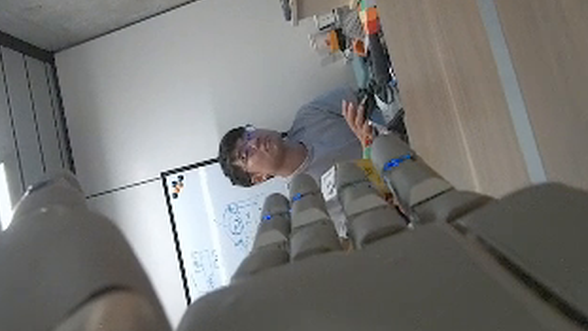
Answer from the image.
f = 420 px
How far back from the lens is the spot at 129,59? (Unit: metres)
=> ~2.31 m.
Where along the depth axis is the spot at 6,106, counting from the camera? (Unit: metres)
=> ~1.84 m.
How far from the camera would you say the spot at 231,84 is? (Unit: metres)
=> ~2.28 m.
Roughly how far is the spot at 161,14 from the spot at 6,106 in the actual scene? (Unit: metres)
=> ~0.99 m.
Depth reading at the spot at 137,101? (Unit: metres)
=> ~2.30 m.
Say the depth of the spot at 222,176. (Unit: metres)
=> ~2.04 m.
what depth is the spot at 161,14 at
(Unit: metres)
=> ~2.32 m.
